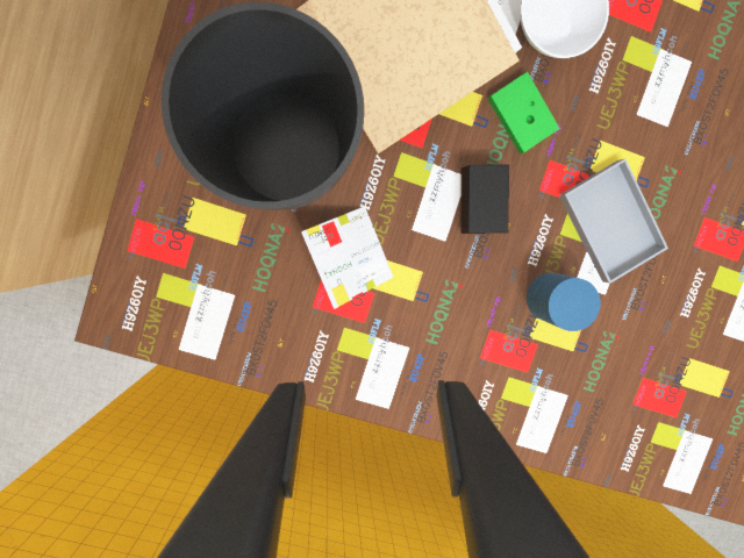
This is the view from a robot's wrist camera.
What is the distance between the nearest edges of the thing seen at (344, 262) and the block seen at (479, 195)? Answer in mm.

~85mm

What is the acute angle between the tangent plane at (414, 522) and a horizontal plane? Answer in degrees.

~90°

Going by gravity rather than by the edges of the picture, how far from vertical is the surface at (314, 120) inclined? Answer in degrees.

~90°

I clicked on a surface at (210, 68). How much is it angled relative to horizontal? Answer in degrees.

~88°

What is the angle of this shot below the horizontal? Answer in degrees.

~82°

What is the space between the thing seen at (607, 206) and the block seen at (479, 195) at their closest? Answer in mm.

~66mm

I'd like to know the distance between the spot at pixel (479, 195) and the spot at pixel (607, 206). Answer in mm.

~154mm

